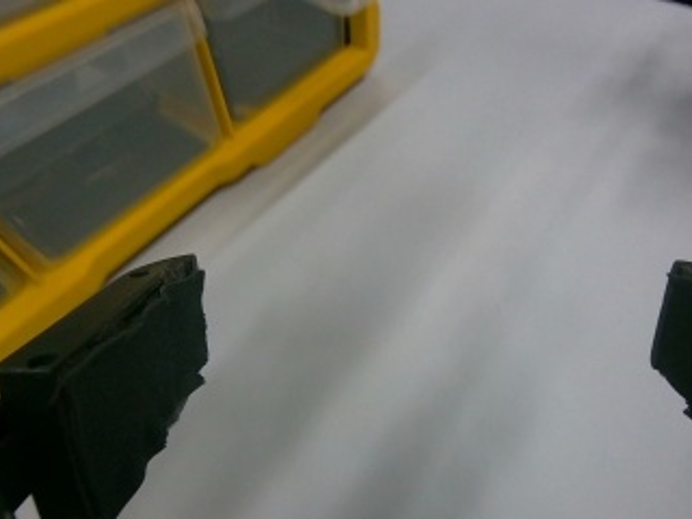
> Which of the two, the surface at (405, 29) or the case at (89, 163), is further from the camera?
It would be the surface at (405, 29).
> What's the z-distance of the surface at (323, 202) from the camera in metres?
It's roughly 0.279 m from the lens.
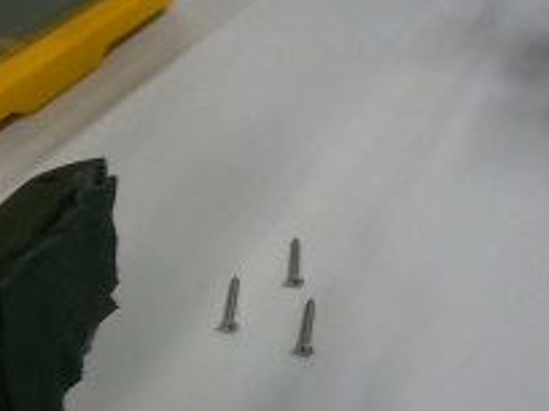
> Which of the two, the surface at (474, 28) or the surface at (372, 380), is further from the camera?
It would be the surface at (474, 28).
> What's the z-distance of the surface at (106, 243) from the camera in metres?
It's roughly 0.095 m from the lens.
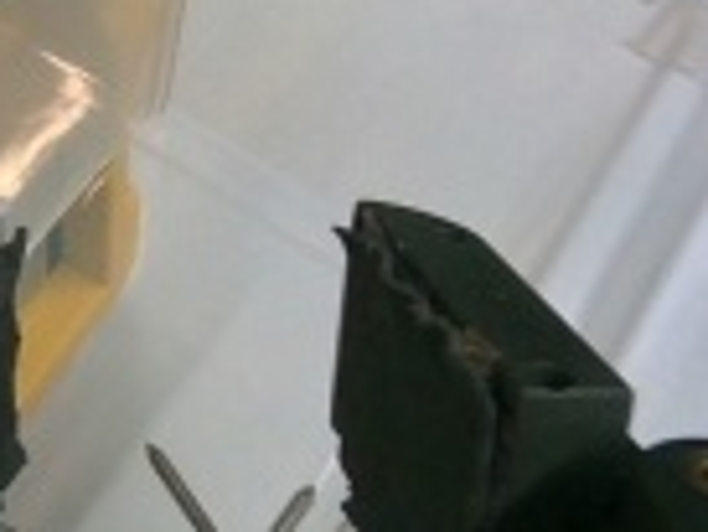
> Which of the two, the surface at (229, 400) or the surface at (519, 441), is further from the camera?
It would be the surface at (229, 400).
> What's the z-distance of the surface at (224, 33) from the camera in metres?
It's roughly 0.201 m from the lens.
